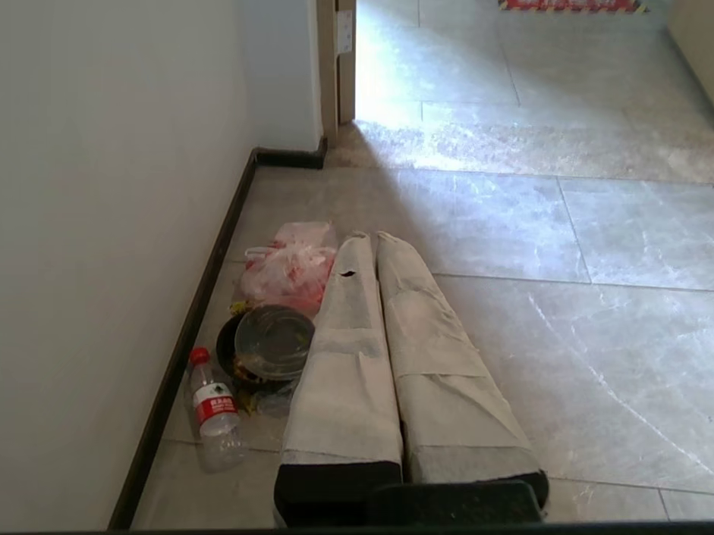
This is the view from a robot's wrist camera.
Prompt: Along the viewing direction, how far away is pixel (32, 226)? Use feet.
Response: 1.5

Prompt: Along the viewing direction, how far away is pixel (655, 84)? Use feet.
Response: 5.5

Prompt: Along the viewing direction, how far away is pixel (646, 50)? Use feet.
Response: 6.1

